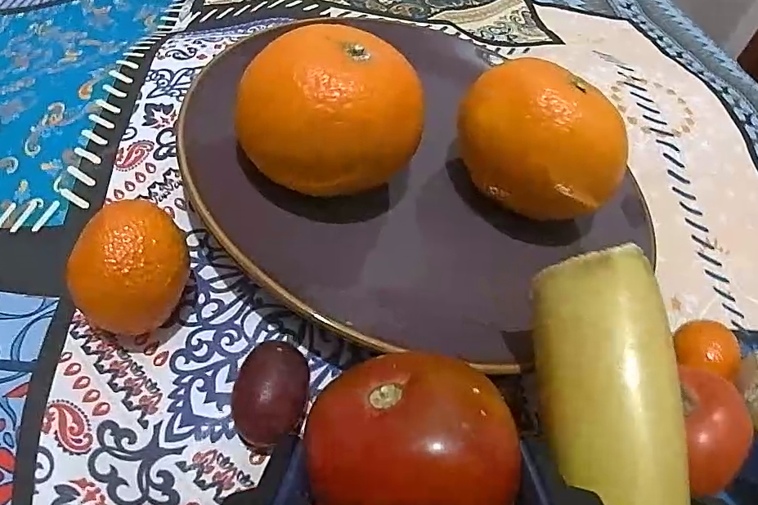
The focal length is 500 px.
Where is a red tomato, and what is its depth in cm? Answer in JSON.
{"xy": [412, 450], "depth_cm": 9.5}
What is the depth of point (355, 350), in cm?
14.3
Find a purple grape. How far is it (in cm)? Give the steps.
Pixel: (272, 393)
Edge pixels: (251, 448), (289, 344)
Span in the image = sqrt((289 - 251)**2 + (448 - 344)**2) = 111 px
Real span ~ 2.8 cm
Distance = focal length * real span / span in the image = 500 * 2.8 / 111 = 12.6 cm
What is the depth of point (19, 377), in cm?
10.8
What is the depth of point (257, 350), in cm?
12.1
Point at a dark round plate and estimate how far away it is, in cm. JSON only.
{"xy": [414, 275], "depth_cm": 16.4}
